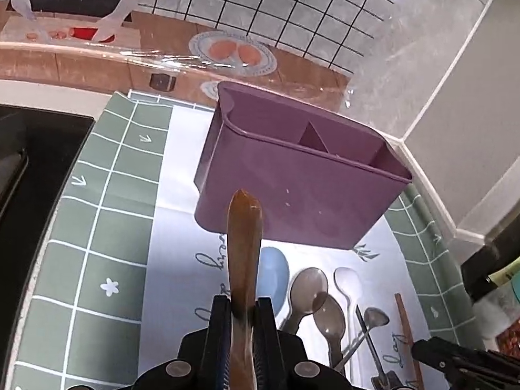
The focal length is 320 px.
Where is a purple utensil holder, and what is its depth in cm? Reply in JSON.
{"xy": [322, 175], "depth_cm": 25.1}
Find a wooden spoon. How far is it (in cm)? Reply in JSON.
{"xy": [240, 291], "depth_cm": 12.8}
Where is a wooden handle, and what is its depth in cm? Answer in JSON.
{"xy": [400, 307], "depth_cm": 31.1}
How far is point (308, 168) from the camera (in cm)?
24.4
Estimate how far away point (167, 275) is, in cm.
24.7
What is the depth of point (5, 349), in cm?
15.6
